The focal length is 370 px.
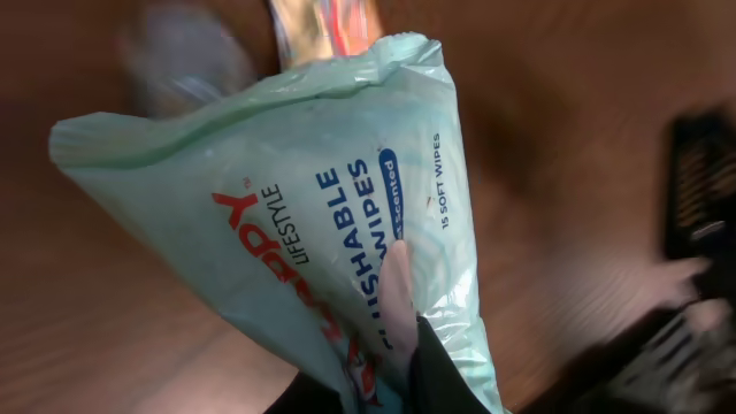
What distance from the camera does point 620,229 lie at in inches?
16.97

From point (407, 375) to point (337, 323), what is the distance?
0.65 inches

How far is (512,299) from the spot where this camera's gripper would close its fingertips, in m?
0.296

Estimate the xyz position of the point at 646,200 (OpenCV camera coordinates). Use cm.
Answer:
(34.4, -0.9, 46.0)

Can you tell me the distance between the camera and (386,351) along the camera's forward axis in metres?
0.073

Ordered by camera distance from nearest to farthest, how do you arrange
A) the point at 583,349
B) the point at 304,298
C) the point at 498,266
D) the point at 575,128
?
the point at 304,298 < the point at 498,266 < the point at 583,349 < the point at 575,128

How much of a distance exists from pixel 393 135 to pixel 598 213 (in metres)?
0.423

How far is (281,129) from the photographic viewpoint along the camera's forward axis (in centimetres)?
7.9

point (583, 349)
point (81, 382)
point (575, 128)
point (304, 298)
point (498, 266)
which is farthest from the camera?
point (575, 128)

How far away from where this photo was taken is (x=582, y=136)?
429 millimetres

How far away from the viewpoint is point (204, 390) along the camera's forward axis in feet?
0.797

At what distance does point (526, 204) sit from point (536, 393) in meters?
0.181

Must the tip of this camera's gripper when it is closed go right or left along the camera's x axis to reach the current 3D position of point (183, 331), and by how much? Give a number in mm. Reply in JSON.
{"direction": "left", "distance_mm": 122}

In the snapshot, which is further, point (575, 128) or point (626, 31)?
point (626, 31)

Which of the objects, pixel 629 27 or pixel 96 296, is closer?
pixel 96 296

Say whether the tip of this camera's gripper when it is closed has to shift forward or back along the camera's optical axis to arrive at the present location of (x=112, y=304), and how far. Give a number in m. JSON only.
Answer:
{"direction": "forward", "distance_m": 0.135}

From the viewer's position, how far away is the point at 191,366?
0.242 meters

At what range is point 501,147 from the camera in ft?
1.234

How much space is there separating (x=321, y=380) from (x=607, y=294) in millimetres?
439

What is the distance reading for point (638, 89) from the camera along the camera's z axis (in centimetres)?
48.6

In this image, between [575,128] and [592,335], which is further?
[575,128]

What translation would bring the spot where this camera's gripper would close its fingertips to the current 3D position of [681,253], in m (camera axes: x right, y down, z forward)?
(0.169, -0.009, 0.105)

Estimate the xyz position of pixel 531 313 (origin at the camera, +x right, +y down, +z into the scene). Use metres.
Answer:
(0.156, 0.102, 0.360)

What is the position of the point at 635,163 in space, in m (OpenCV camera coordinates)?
(0.330, -0.055, 0.461)

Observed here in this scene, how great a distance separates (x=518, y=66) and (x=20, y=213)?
438 millimetres

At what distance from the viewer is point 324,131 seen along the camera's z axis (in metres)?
0.078
